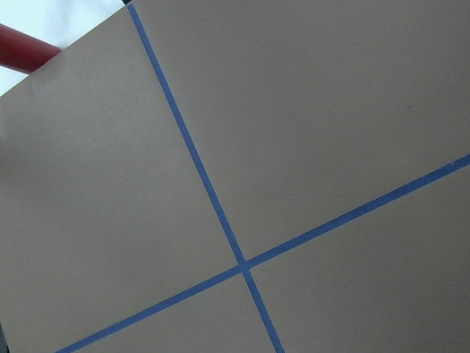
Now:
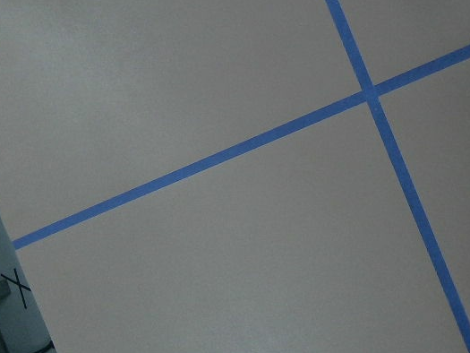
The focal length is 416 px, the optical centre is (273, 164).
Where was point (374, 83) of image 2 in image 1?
[246, 259]
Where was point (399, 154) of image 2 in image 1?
[267, 310]
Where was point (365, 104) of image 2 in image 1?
[241, 274]
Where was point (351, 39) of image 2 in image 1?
[230, 229]
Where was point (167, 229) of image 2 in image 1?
out of view
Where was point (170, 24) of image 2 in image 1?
[119, 218]
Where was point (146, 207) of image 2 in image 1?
[104, 347]
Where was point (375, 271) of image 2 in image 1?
out of view
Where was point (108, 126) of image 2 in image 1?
[80, 288]
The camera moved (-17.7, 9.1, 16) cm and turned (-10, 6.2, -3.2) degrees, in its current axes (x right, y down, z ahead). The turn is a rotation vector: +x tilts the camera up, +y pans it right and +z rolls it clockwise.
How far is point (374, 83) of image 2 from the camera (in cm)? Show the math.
Same point in image 1: (246, 259)
Lens distortion: small
Corrected for the turn = (246, 259) rotated by (10, -6.2, 3.2) degrees = (198, 183)
Disparity in x = 198 - 374 = -176 px
Pixels from centre = 198 - 273 = -75 px
Depth = (focal length * move right - pixels from centre * move ahead) / disparity = (416 * (-17.7) - (-75) * 16) / (-176) = (-7363.2 - (-1200)) / (-176) = -6163.2 / (-176) = 35.0 cm
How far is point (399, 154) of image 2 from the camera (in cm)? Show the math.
Same point in image 1: (267, 310)
Lens distortion: small
Corrected for the turn = (267, 310) rotated by (10, -6.2, 3.2) degrees = (217, 231)
Disparity in x = 217 - 399 = -182 px
Pixels from centre = 217 - 273 = -56 px
Depth = (focal length * move right - pixels from centre * move ahead) / disparity = (416 * (-17.7) - (-56) * 16) / (-182) = (-7363.2 - (-896)) / (-182) = -6467.2 / (-182) = 35.5 cm
